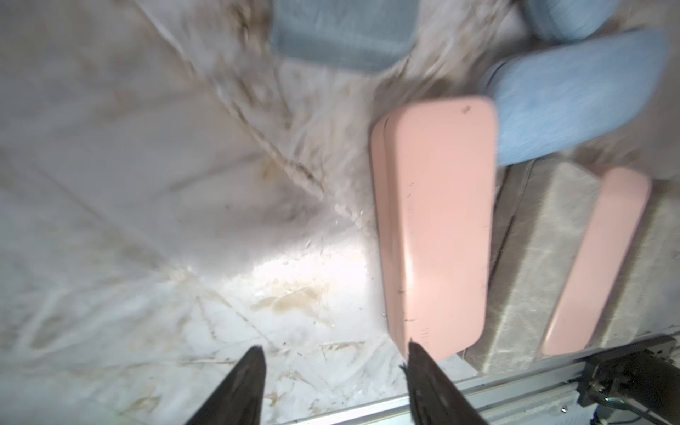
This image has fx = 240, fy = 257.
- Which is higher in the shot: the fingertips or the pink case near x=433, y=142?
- the pink case near x=433, y=142
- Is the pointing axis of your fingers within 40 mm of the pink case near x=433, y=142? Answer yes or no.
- no
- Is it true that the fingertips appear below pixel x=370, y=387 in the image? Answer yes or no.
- no
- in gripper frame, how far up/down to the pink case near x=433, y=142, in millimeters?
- 66 mm up
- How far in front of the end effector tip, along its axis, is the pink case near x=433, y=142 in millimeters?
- 61 mm
